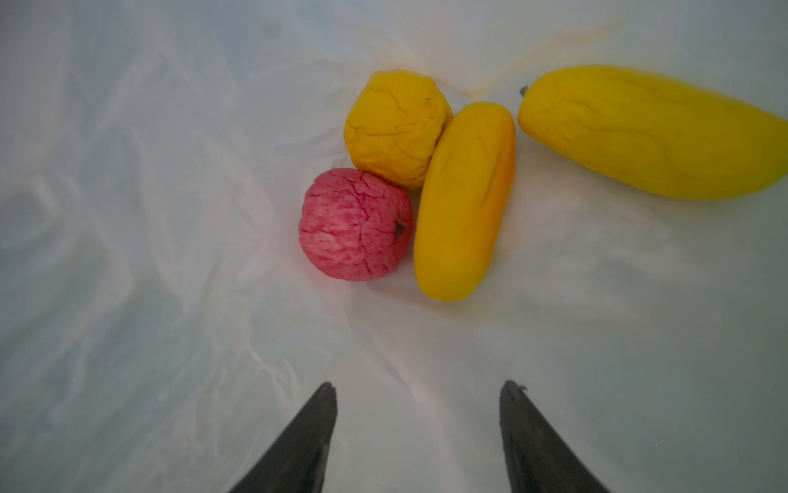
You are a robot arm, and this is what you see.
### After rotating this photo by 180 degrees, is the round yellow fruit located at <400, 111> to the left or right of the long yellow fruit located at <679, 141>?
right

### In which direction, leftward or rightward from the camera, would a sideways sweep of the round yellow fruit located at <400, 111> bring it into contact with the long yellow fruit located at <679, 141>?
rightward

